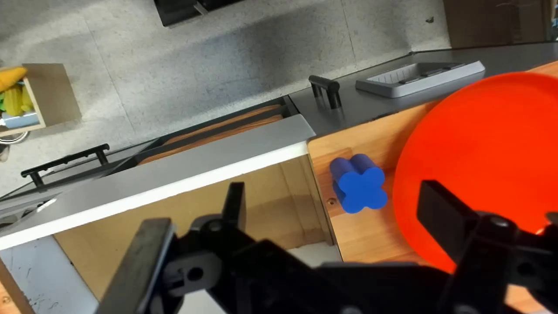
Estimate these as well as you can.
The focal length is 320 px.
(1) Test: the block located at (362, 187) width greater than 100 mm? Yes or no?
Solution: no
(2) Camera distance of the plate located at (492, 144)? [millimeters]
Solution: 297 mm
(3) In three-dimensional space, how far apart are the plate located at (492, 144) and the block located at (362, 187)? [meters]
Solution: 0.140 m
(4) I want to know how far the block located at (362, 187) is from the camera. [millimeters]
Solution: 262 mm
